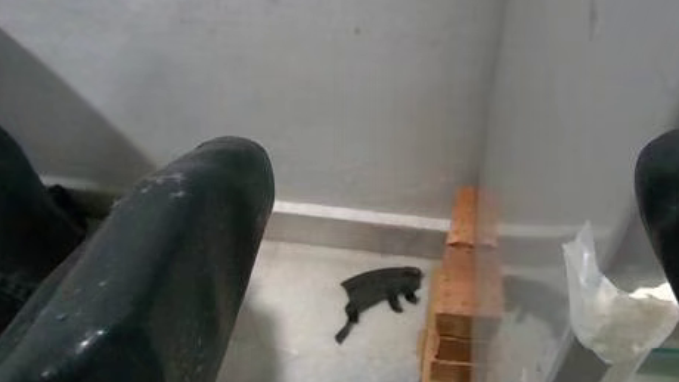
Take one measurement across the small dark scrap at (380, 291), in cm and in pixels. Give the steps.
Physical span ≈ 12.8 cm
Edges: (345, 310), (421, 271)
Span in pixels = √((421 − 345)² + (310 − 271)²) = 85 px
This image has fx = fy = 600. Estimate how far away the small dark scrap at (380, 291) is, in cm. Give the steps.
Distance = focal length × physical span ÷ span in pixels = 600 × 12.8 ÷ 85 = 90.4 cm
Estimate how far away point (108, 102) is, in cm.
79.7
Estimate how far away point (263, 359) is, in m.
0.83
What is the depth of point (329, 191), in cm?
89.0
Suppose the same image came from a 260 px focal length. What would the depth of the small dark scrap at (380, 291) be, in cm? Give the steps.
Distance = focal length × physical span ÷ span in pixels = 260 × 12.8 ÷ 85 = 39.2 cm
